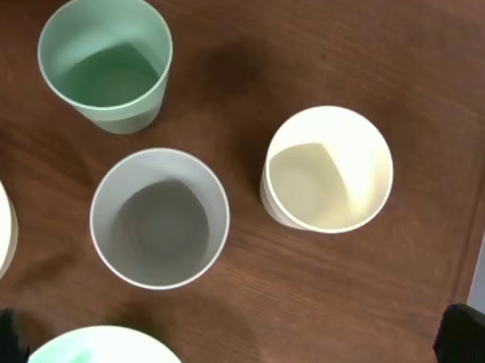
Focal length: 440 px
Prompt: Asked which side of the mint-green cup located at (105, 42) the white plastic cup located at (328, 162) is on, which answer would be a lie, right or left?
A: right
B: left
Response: B: left

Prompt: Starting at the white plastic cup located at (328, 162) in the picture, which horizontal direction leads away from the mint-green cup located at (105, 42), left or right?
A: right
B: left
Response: A: right

